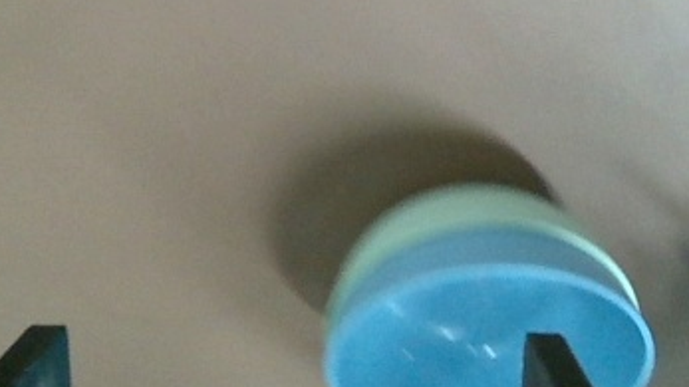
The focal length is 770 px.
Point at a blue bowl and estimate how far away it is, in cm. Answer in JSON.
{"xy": [465, 270], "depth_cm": 26.8}
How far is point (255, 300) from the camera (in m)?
0.387
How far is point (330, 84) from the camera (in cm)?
32.6
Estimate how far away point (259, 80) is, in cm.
32.6
